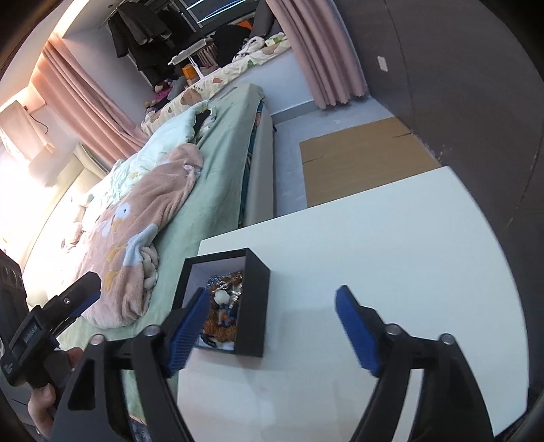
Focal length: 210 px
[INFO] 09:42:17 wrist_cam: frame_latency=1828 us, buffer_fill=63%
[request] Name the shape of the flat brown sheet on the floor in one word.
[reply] rectangle
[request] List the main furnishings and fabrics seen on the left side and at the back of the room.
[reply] bed, blankets, curtains, lamp
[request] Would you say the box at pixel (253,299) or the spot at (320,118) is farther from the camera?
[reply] the spot at (320,118)
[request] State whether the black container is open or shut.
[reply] open
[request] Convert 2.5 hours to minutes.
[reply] 150 minutes
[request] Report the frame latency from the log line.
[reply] 1828 us
